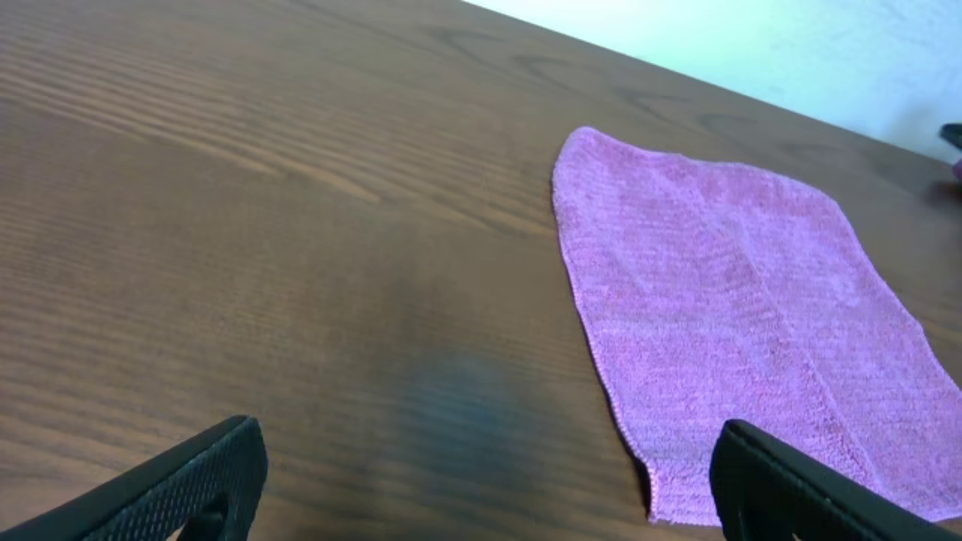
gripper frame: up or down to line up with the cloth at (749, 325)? Down.
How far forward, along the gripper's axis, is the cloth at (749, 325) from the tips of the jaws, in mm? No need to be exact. Approx. 201 millimetres.
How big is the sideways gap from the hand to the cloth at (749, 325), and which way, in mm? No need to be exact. 174 millimetres right.
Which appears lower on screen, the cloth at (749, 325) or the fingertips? The fingertips.
